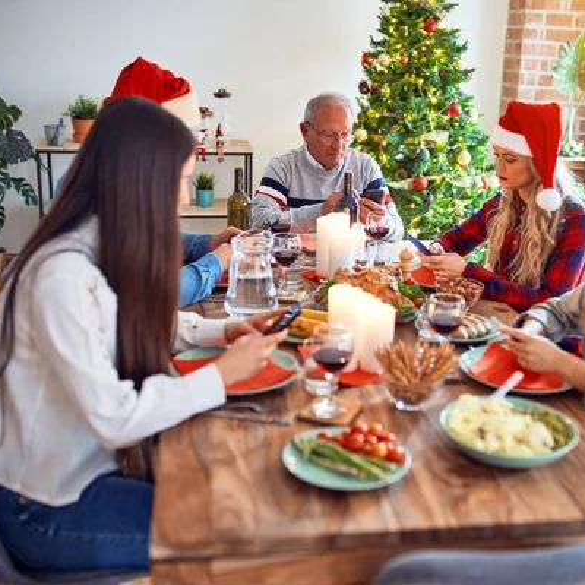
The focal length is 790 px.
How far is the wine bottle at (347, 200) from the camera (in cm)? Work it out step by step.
Edge pixels: (351, 171), (351, 223)
Physical span ≈ 17.3 cm
Apparent span = 223 − 171 = 52 px
Depth = focal length × physical span ÷ apparent span = 790 × 17.3 ÷ 52 = 262.8 cm
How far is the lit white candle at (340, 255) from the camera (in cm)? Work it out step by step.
Edge pixels: (335, 230), (335, 274)
Physical span ≈ 12.4 cm
Apparent span = 274 − 230 = 44 px
Depth = focal length × physical span ÷ apparent span = 790 × 12.4 ÷ 44 = 222.6 cm
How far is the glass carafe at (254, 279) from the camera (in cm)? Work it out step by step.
Edge pixels: (246, 231), (252, 315)
Physical span ≈ 21.0 cm
Apparent span = √((252 − 246)² + (315 − 231)²) = 84 px
Depth = focal length × physical span ÷ apparent span = 790 × 21.0 ÷ 84 = 197.5 cm
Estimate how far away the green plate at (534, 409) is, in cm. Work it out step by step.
Edge pixels: (442, 429), (579, 429)
Physical span ≈ 22.2 cm
Apparent span = 579 − 442 = 137 px
Depth = focal length × physical span ÷ apparent span = 790 × 22.2 ÷ 137 = 128.0 cm
